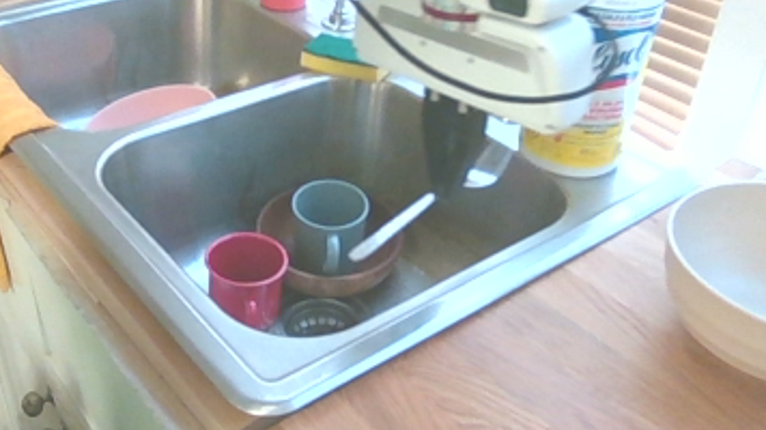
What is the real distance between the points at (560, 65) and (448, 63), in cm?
9.7
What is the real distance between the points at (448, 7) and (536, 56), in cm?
7.1
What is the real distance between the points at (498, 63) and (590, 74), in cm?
6.1
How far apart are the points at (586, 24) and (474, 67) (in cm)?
8.0
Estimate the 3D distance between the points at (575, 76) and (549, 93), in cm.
2.0
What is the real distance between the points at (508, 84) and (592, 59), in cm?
5.6
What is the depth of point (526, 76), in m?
0.563
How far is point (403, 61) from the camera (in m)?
0.649
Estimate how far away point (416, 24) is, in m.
0.627
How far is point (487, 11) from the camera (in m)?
0.548
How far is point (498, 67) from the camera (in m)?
0.579
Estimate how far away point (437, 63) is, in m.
0.622
